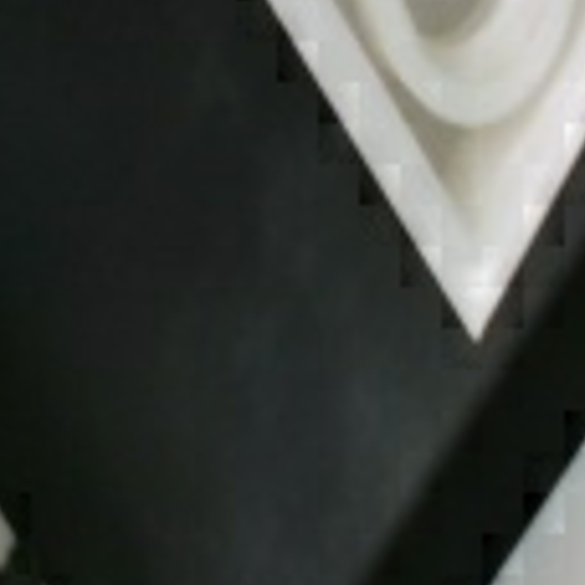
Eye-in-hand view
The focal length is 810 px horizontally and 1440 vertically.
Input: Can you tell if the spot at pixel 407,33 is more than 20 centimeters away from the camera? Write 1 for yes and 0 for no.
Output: 0
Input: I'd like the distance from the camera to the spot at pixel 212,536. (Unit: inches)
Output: 6.2 inches.
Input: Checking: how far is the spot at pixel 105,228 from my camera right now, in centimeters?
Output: 14.7 centimeters.
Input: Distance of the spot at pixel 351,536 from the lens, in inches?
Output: 6.3 inches.
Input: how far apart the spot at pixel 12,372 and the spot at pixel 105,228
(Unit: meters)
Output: 0.022 meters.
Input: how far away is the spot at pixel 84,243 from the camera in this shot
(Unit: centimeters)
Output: 14.7 centimeters.
